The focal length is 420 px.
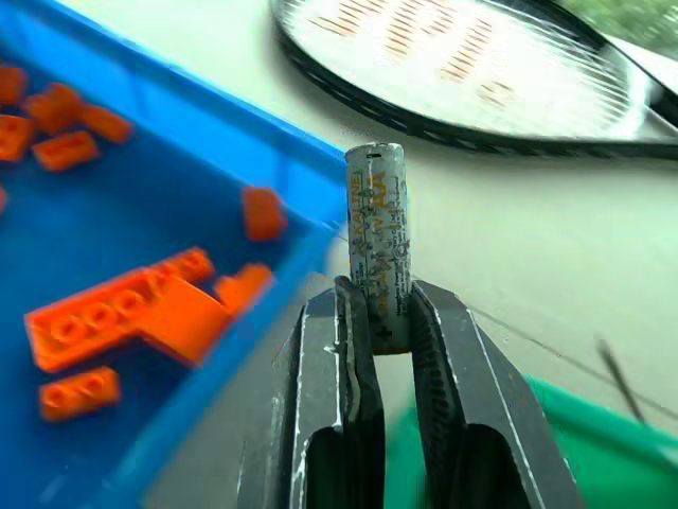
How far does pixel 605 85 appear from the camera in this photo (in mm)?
362

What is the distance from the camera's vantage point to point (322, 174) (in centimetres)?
22.4

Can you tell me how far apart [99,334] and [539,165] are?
0.31 m

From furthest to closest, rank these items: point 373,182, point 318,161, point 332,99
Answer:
point 332,99 > point 318,161 > point 373,182

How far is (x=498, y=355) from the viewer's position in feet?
0.22

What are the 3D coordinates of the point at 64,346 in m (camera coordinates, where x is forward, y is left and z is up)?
(0.188, 0.122, -0.042)

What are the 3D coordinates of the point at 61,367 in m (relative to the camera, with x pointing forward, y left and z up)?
(0.186, 0.123, -0.051)

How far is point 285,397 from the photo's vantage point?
62 millimetres

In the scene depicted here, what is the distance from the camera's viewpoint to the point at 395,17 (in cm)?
38.4

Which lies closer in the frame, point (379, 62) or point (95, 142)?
point (95, 142)

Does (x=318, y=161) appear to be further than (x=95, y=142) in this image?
No

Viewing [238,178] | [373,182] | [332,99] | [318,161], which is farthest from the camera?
[332,99]

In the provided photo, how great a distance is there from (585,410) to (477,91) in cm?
27.0

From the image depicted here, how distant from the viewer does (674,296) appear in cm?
26.6

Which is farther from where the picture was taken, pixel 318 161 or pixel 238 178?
pixel 238 178

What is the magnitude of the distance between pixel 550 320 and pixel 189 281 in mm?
209

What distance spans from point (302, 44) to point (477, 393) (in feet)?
1.12

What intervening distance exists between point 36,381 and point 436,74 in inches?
13.55

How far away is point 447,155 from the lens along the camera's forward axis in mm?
312

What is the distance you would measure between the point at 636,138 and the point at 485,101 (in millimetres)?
120

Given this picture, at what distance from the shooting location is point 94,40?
0.26m

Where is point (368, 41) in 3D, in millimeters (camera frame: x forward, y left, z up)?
(361, -30, 184)

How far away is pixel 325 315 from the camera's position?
0.08 metres
